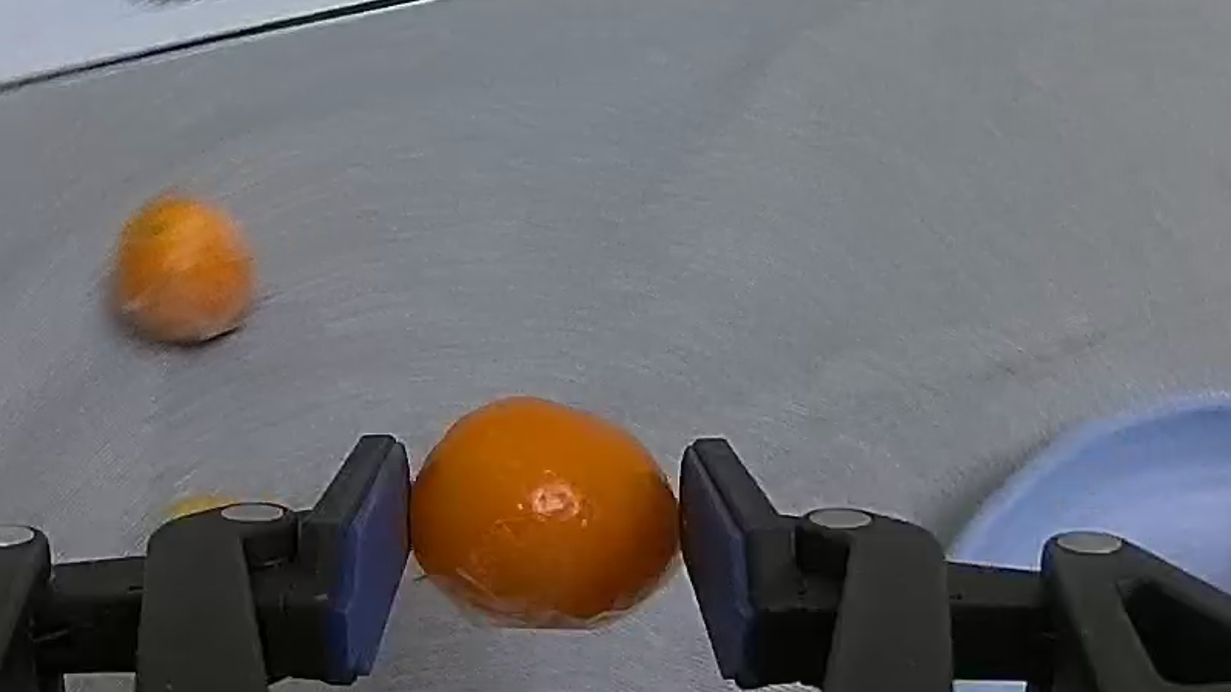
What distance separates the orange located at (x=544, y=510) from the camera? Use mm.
I'd estimate 145 mm.
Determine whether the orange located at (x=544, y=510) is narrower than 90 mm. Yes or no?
Yes
